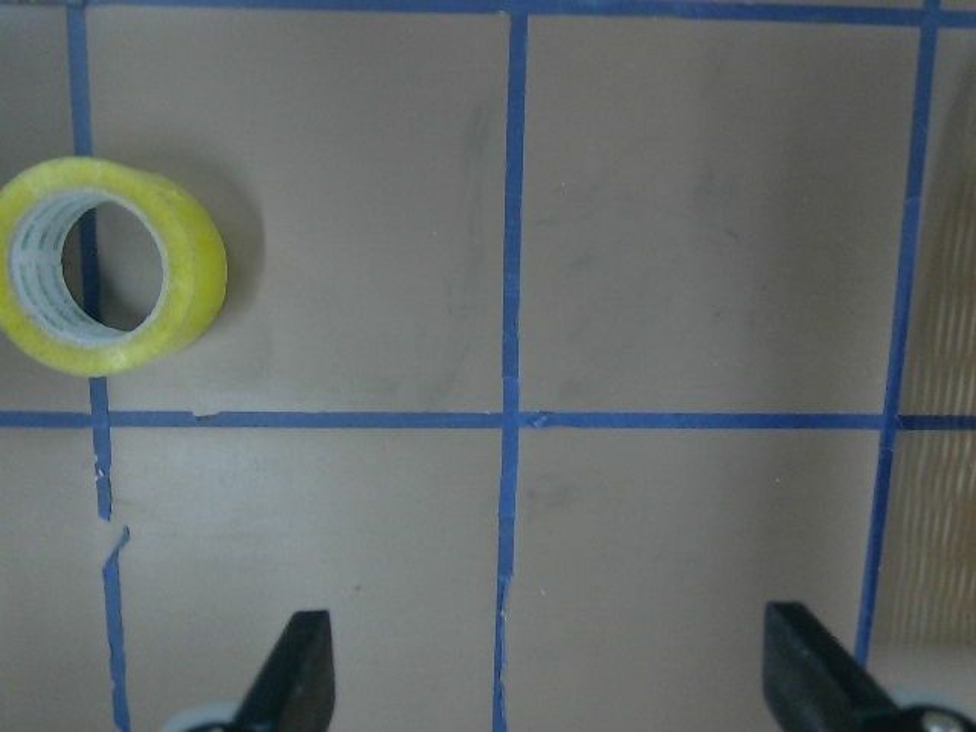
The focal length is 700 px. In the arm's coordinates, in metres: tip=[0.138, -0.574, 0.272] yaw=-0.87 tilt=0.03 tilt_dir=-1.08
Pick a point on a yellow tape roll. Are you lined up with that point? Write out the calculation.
Yellow tape roll: at (49, 197)
Where the gripper would land: (499, 417)
Error right in the picture ≈ -0.229 m
Error up in the picture ≈ 0.128 m
Picture right, in the arm's axes = (cos(yaw), sin(yaw)) = (cos(-0.87), sin(-0.87)) = (0.645, -0.764)
Picture up, in the arm's axes = (-sin(yaw), cos(yaw)) = (0.764, 0.645)
Move = error right × picture right + error up × picture up = -0.229 × (0.645, -0.764) + 0.128 × (0.764, 0.645) = (-0.050, 0.258) m
Goal = tip + move = (0.138, -0.574) + (-0.050, 0.258) = (0.088, -0.316) m
Distance to move = √((-0.050)² + 0.258²) = 0.263 m
Lined up (within 0.02 m)? 0.263 ≥ 0.02, so no
